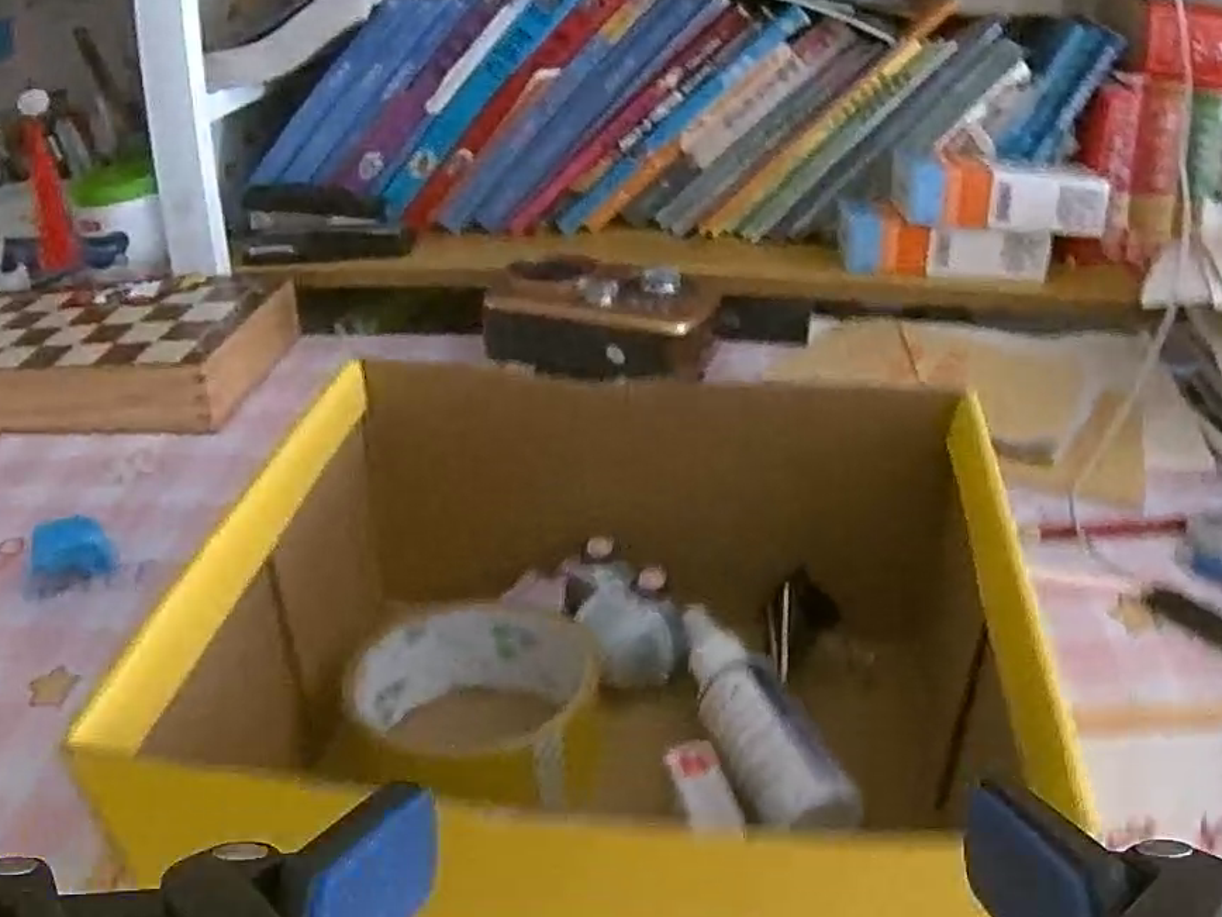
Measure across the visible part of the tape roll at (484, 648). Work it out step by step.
Physical size ~ 8.8 cm
Edge pixels: (347, 681), (598, 717)
Apparent size = sqrt((598 - 347)**2 + (717 - 681)**2) = 254 px
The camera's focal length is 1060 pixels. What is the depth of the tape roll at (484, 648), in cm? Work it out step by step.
Distance = focal length * physical size / apparent size = 1060 * 8.8 / 254 = 36.7 cm
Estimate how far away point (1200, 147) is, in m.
0.685
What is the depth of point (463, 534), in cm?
42.7
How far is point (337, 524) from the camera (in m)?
0.383
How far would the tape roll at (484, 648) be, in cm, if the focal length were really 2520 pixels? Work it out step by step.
Distance = focal length * physical size / apparent size = 2520 * 8.8 / 254 = 87.3 cm
